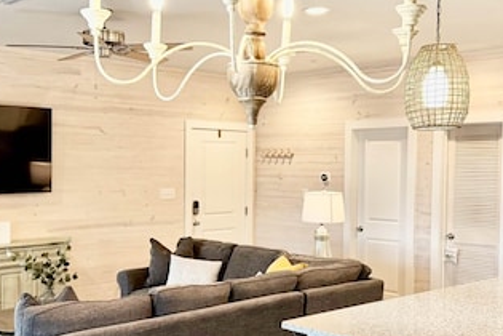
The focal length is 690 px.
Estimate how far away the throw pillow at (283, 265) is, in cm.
518.8
